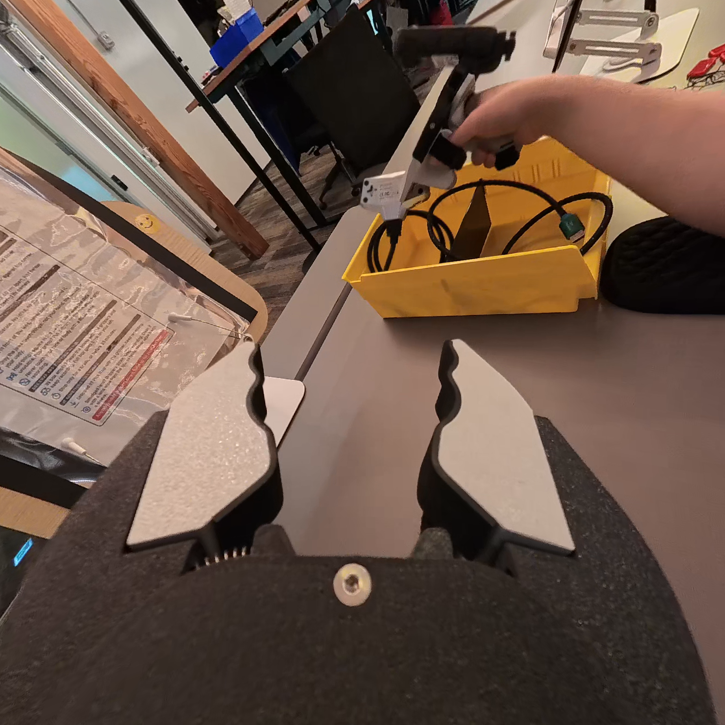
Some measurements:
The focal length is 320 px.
(1) Is point [187, 603] further back in the scene than point [630, 74]?
Solution: no
(2) the depth at point [151, 174]? Give it in millimeters. Number only.
Solution: 3791
(3) Is the gap between the camera and point [227, 210] smaller than 1000 mm?
Solution: no
(4) Depth to point [353, 533], please. Give it in millimeters. Number only.
Solution: 341
